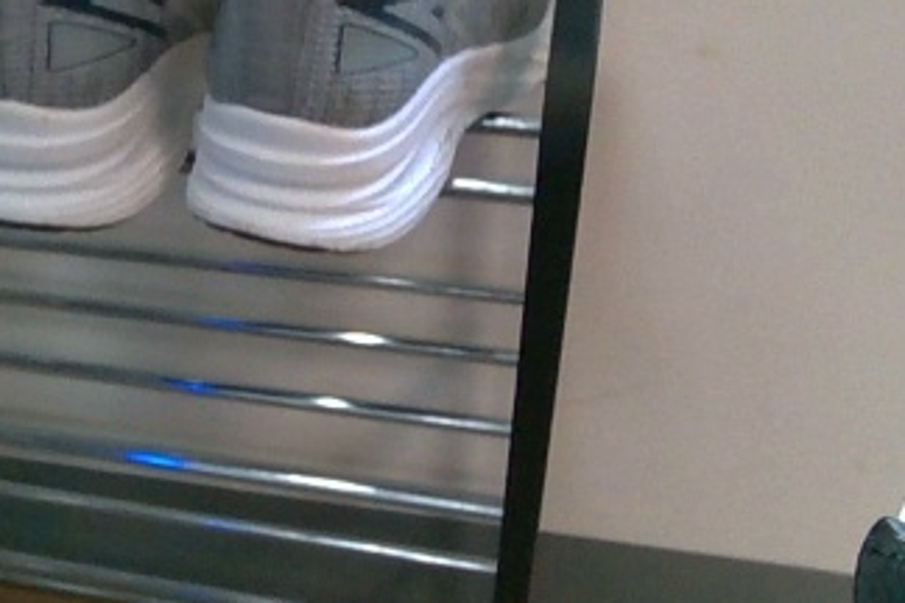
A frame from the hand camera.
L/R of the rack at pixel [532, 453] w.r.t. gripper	right
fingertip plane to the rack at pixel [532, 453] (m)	0.27
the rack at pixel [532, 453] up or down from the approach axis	down
